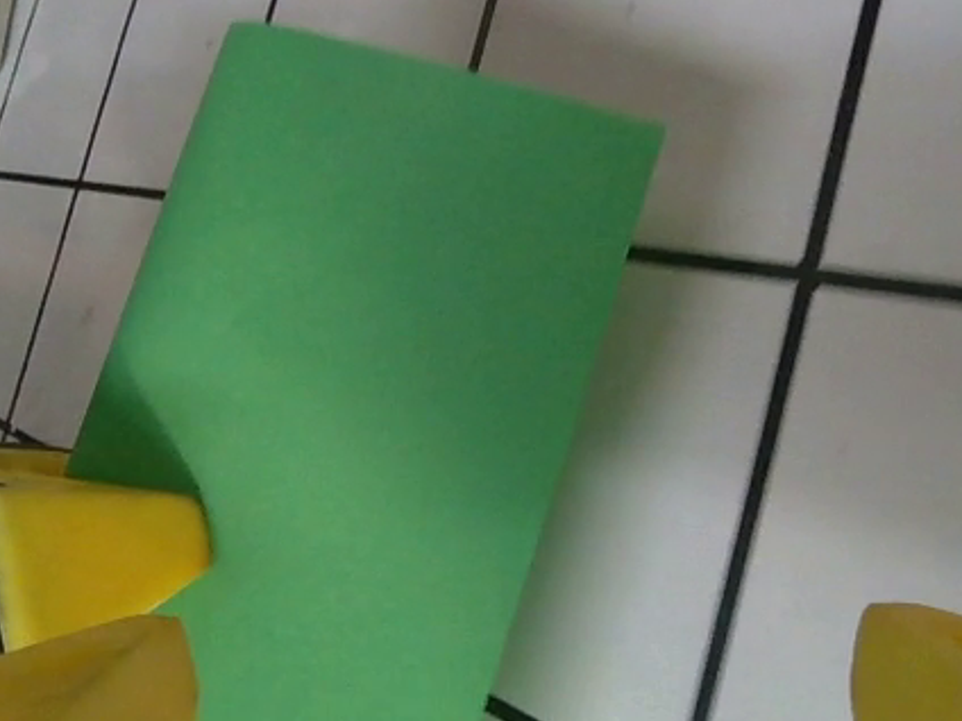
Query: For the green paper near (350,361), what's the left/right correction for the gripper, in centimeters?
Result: left: 3.1
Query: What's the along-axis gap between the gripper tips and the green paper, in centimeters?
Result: 8.3
